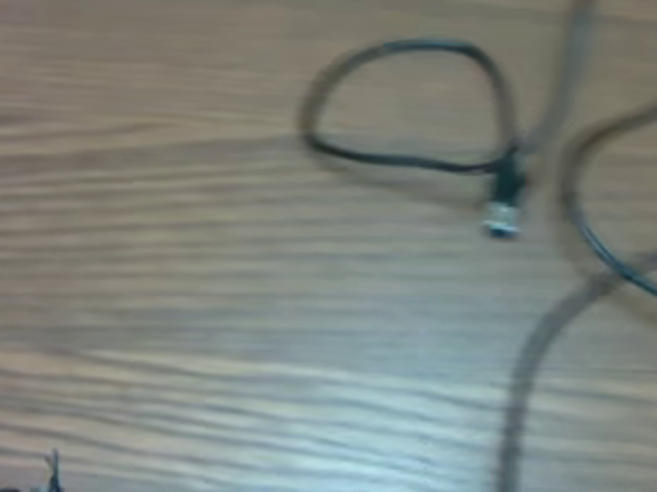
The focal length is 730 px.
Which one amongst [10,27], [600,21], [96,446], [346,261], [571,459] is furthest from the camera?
[10,27]

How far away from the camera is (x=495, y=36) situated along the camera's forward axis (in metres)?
0.38

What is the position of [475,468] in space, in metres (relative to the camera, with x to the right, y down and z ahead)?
(0.061, 0.092, 0.292)

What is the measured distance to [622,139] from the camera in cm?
35.1

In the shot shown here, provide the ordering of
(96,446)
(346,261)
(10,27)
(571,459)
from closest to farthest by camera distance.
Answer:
(571,459) → (96,446) → (346,261) → (10,27)

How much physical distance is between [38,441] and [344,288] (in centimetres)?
14.4

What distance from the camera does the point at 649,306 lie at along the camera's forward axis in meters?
0.31

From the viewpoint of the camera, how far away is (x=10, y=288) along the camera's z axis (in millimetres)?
347

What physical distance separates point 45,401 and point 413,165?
7.72 inches

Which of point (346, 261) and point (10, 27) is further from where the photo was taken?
point (10, 27)

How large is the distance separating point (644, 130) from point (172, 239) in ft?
0.78

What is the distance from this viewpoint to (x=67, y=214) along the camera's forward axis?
360 millimetres

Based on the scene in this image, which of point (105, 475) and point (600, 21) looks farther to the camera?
point (600, 21)

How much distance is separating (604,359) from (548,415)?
36 millimetres

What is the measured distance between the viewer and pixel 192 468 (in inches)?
11.98

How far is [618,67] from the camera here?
36.9 cm

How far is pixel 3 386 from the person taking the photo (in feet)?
1.07

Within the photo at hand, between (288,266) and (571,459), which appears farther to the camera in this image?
(288,266)

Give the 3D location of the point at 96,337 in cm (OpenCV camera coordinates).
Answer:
(-10.1, 4.1, 33.3)

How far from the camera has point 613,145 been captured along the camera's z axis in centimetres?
34.9

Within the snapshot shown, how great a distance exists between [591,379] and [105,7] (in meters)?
0.32

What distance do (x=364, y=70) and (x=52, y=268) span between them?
181mm

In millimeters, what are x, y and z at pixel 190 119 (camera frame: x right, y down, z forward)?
(-68, -64, 379)
